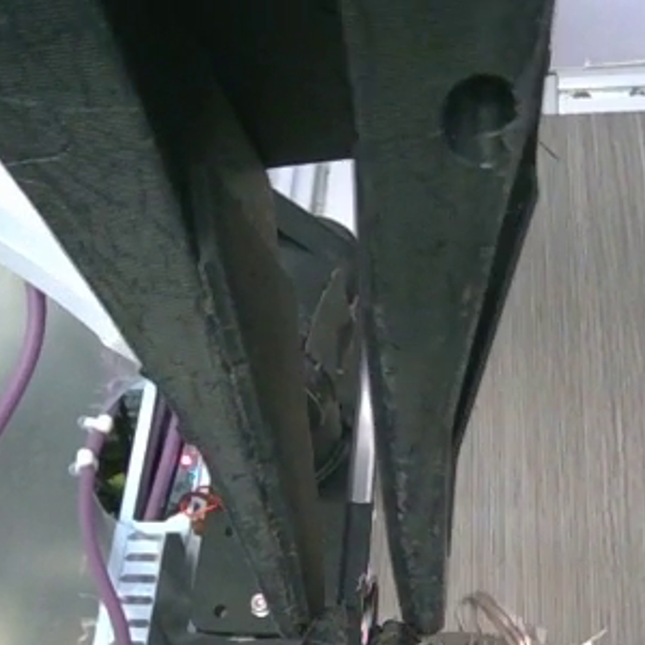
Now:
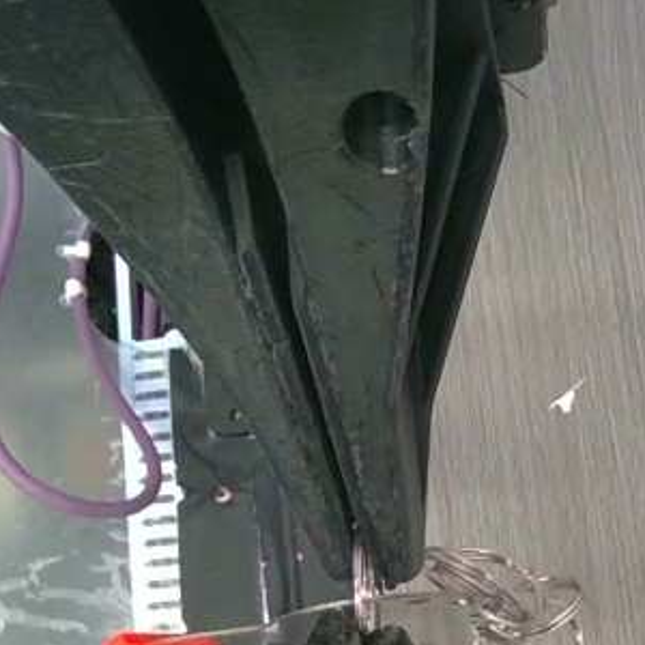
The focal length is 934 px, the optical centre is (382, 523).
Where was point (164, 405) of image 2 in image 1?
[149, 590]
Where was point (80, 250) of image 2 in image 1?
[101, 423]
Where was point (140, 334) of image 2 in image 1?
[143, 514]
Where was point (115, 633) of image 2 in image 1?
out of view
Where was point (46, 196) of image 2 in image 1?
[82, 369]
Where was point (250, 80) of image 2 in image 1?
moved
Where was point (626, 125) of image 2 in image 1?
out of view
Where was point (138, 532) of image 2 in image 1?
out of view
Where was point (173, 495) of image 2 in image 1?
out of view
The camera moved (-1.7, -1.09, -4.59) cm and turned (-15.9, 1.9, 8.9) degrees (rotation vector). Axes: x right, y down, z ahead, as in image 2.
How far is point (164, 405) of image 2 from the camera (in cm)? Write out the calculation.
In image 1: (149, 590)
Lens distortion: small
Without the rotation = (149, 590) rotated by (15.9, -1.9, -8.9) degrees = (105, 367)
Shift in x = 105 - 164 = -59 px
Pixels from centre = 105 - 382 = -277 px
Depth = (focal length * move right - pixels from centre * move ahead) / shift = (934 * (-1.7) - (-277) * (-4.59)) / (-59) = (-1587.8 - 1271.43) / (-59) = -2859.23 / (-59) = 48.5 cm
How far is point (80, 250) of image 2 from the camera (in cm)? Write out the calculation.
In image 1: (101, 423)
Lens distortion: small
Without the rotation = (101, 423) rotated by (15.9, -1.9, -8.9) degrees = (13, 196)
Shift in x = 13 - 80 = -67 px
Pixels from centre = 13 - 382 = -369 px
Depth = (focal length * move right - pixels from centre * move ahead) / shift = (934 * (-1.7) - (-369) * (-4.59)) / (-67) = (-1587.8 - 1693.71) / (-67) = -3281.51 / (-67) = 49.0 cm
